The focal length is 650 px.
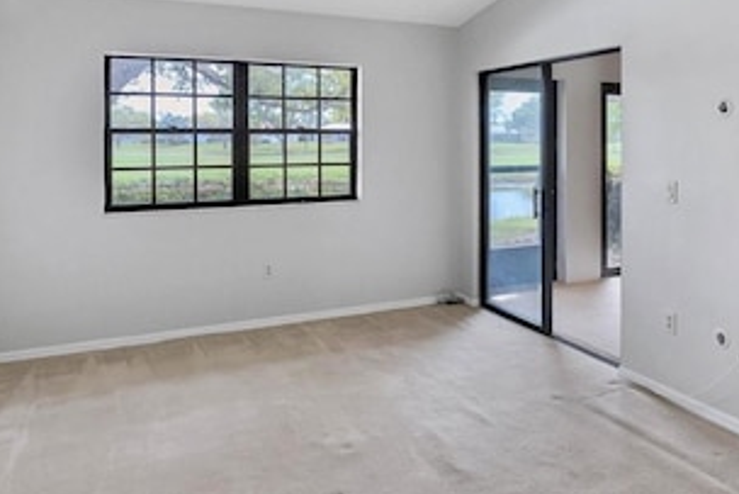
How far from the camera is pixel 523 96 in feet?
17.6

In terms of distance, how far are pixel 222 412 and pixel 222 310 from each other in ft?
5.48

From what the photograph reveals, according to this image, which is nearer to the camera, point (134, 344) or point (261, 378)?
point (261, 378)

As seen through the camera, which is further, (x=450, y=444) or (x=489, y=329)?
(x=489, y=329)

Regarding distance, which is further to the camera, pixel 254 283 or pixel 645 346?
pixel 254 283

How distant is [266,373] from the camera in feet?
14.8

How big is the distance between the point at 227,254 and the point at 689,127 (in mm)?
3627

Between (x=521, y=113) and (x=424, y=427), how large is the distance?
2.96m

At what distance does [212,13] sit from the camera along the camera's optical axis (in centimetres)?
513

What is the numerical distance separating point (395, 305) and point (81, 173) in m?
2.75

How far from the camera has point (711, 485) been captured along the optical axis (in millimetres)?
2800

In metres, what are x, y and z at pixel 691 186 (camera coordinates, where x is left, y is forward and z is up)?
(-1.84, 3.44, 0.34)

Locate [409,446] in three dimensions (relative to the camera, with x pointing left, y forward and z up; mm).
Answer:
(-230, 3365, -973)

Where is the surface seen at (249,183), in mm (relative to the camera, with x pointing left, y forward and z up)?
(947, 5501, 550)

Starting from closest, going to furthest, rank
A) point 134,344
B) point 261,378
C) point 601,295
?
point 261,378, point 134,344, point 601,295

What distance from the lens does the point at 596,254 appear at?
6970mm

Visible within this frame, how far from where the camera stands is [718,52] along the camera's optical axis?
10.4 ft

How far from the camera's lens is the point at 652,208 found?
3.75 m

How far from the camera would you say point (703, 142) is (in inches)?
131

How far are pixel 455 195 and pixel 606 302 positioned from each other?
5.70 feet

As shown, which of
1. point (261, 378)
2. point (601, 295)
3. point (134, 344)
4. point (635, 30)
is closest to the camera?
point (635, 30)

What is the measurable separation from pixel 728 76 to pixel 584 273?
13.2 ft

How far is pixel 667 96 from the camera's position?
11.6ft
